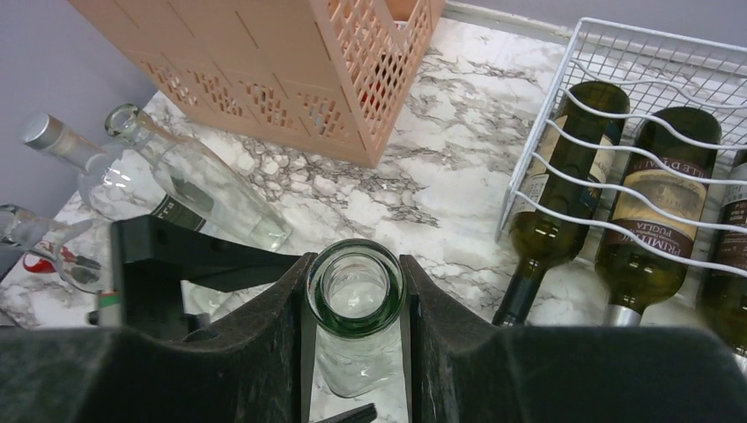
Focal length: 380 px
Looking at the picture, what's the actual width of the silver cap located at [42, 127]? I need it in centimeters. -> 3.2 centimeters.
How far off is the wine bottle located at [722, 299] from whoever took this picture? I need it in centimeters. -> 33.9 centimeters.
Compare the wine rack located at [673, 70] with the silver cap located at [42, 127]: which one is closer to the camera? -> The silver cap.
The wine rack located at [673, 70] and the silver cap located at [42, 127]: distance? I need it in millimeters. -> 711 millimeters.
